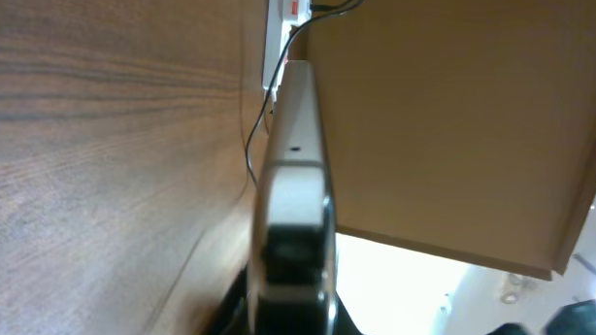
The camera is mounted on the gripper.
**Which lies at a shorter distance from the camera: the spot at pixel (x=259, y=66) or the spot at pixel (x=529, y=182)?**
the spot at pixel (x=259, y=66)

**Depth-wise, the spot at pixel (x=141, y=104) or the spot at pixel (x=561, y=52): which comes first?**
the spot at pixel (x=141, y=104)

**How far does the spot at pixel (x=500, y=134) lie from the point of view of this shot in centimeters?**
80.3 centimeters

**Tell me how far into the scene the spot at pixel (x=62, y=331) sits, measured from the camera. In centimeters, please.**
18.5 centimeters

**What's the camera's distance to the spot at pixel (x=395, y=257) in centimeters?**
255.6 centimeters

